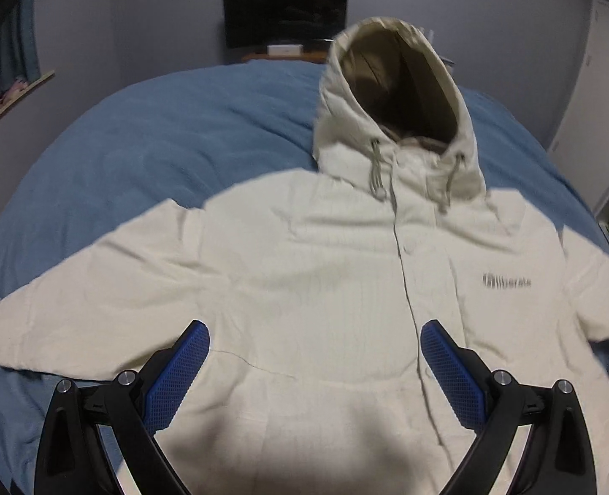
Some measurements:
**Question:** How much distance separates the camera from the blue bed near x=167, y=135?
**Answer:** 43.3 centimeters.

**Question:** Find the depth of pixel x=515, y=223.
**Answer:** 29.7 centimeters.

**Question:** What depth would a depth sensor at the camera report for pixel x=380, y=178?
**Answer:** 31.5 centimeters.

